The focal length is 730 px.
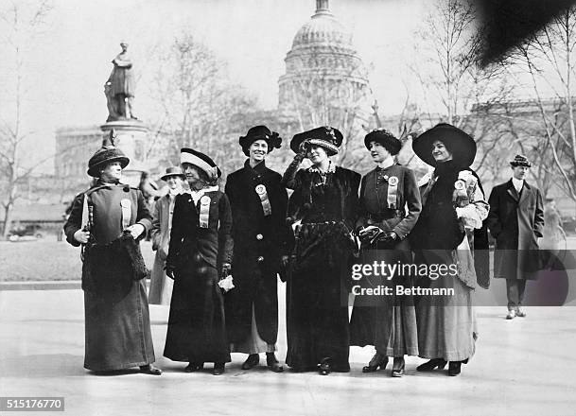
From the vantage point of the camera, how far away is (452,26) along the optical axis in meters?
5.87

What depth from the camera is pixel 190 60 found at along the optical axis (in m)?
6.95

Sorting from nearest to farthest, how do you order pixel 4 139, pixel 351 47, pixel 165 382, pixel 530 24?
pixel 165 382 < pixel 530 24 < pixel 351 47 < pixel 4 139

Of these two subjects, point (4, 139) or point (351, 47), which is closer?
point (351, 47)

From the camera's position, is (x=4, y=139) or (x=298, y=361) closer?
(x=298, y=361)

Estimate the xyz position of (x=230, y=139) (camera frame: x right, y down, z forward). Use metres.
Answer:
(-0.67, -0.80, 8.48)

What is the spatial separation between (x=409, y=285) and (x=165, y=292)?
9.79ft

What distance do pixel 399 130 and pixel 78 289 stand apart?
4753 mm

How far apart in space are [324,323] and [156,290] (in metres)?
2.71

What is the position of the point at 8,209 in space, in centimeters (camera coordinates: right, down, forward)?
(-410, 2, 1074)

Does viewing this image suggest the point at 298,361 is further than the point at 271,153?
No

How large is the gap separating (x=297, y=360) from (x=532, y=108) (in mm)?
4237

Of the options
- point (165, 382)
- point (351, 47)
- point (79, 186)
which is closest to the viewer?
point (165, 382)

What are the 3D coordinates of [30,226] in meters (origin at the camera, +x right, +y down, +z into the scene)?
(-4.49, 0.32, 12.78)

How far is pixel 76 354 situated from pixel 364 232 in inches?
95.5

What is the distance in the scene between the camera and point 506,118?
25.9ft

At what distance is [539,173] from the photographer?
8.69m

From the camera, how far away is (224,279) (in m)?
5.05

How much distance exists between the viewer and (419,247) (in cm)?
507

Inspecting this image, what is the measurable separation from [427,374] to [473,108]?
3257 millimetres

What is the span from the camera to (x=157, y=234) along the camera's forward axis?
6.99 meters

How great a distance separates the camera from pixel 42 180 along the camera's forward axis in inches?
421

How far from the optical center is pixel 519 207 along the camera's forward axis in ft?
25.3
